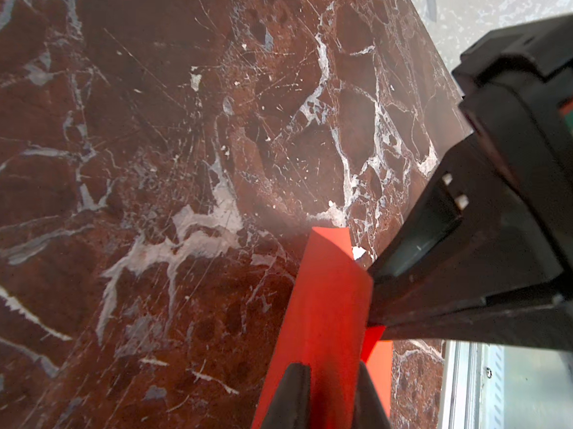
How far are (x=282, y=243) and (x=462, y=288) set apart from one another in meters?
0.129

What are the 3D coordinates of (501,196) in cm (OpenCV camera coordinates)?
(5.5, -0.4, 7.9)

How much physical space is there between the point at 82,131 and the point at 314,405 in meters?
0.139

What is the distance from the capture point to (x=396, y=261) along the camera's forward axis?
5.14 inches

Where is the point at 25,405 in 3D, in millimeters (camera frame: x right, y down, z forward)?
(-87, 60, 127)

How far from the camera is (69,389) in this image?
0.443 ft

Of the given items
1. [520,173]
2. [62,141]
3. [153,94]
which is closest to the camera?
[520,173]

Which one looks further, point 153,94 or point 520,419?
point 520,419

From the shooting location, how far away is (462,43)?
52.1 centimetres

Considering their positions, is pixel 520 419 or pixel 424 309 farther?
pixel 520 419

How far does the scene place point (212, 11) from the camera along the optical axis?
8.29 inches

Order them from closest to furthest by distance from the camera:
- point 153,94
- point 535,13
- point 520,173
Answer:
point 520,173 → point 153,94 → point 535,13

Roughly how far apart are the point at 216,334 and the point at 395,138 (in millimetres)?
252

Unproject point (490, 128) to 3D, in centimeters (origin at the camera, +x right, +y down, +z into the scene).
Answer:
(4.7, -1.8, 6.9)

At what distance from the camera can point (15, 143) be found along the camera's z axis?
138mm

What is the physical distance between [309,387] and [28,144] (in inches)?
5.34

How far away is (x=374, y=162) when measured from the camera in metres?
0.298

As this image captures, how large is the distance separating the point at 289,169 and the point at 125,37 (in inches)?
4.48

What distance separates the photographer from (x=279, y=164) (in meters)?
0.221

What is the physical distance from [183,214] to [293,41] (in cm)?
16.4

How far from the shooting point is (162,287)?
161 millimetres

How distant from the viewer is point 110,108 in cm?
16.1

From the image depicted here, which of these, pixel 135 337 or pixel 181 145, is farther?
pixel 181 145
